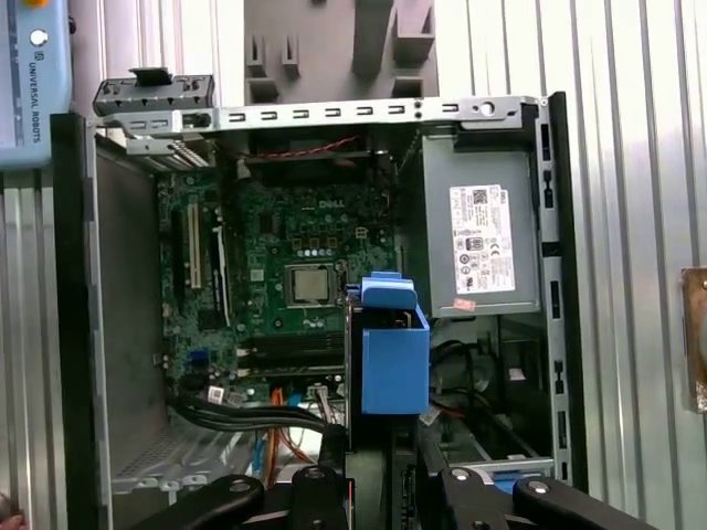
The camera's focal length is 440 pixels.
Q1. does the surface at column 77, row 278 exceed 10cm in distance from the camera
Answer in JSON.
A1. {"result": true}

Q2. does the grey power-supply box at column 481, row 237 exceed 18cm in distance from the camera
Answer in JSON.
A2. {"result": true}

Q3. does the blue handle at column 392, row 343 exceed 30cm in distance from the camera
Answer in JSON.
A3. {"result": false}

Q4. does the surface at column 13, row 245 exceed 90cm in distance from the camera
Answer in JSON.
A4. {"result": false}

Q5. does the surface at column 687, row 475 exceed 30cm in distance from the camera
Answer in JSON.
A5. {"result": true}

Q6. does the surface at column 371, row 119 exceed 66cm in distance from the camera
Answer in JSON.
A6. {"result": false}

